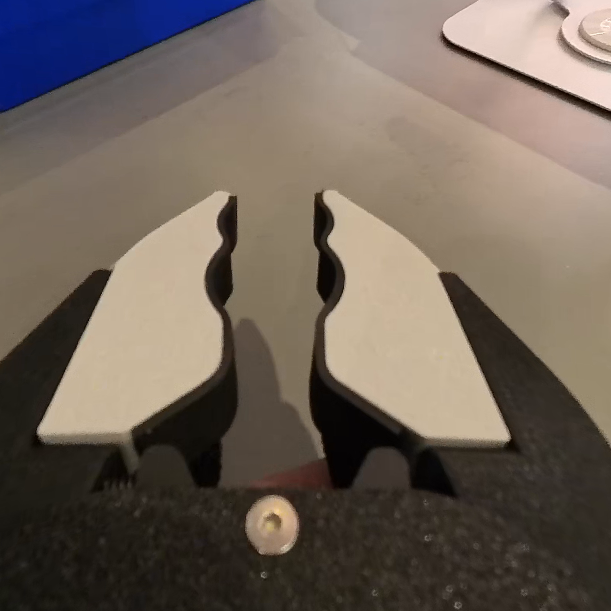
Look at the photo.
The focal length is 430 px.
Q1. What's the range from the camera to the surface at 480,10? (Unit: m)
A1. The depth is 0.337 meters.

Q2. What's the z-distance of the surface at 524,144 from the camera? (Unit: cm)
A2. Somewhere near 26.9 centimeters.

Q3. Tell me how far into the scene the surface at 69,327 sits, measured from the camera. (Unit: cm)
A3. I'd estimate 7.9 centimeters.

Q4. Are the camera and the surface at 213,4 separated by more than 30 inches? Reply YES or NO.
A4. NO

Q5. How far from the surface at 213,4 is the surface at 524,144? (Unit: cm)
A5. My estimate is 28.8 centimeters.

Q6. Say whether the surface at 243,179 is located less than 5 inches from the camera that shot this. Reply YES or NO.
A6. NO

